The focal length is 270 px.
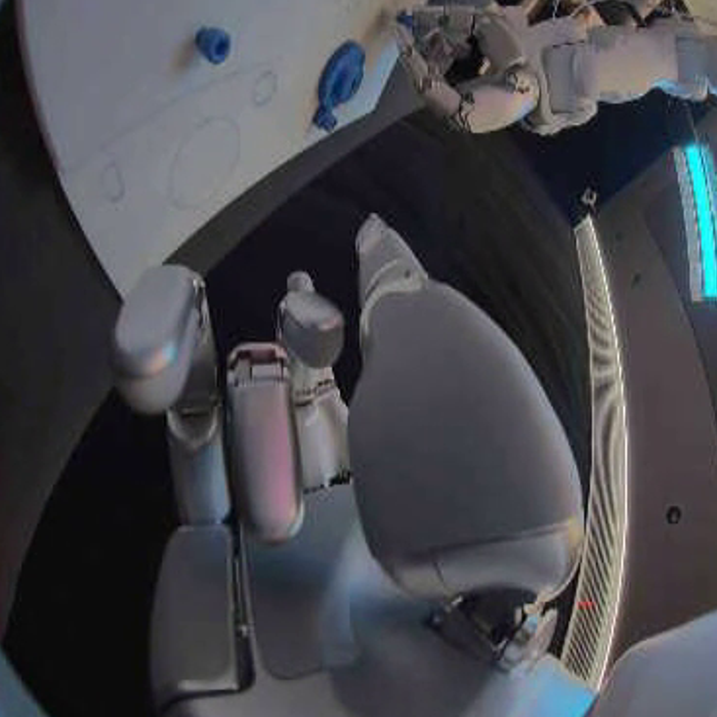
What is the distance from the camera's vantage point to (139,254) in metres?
0.157

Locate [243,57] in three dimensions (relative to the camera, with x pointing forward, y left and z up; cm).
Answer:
(12.2, 8.3, 16.1)

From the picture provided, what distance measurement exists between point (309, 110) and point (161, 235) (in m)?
0.187

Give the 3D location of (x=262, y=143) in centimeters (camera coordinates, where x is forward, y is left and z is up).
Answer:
(21.0, 9.5, 16.3)

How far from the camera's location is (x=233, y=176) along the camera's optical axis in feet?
0.674

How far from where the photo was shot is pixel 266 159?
23.2 centimetres

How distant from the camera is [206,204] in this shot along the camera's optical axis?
0.196 m

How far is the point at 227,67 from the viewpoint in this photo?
0.390ft

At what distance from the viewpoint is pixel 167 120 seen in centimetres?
10.9

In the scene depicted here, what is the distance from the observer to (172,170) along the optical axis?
14.0cm

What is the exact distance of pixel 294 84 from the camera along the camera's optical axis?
186mm

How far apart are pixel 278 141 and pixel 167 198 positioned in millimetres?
130

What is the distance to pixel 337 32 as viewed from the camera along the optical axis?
0.170 m

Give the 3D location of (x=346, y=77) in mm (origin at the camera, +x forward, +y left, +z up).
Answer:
(216, 16, 238)
